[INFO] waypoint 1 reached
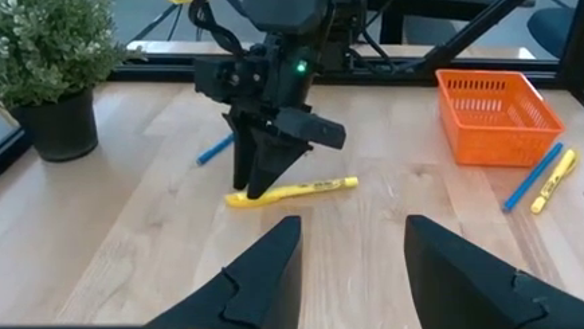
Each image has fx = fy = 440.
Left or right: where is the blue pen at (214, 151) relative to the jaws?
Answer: left
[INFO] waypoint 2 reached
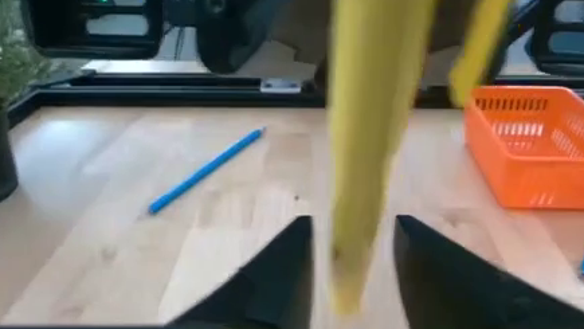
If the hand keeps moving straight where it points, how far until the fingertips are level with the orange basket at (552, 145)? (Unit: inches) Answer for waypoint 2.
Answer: 13.1in
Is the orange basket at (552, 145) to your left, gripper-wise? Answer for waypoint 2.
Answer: no
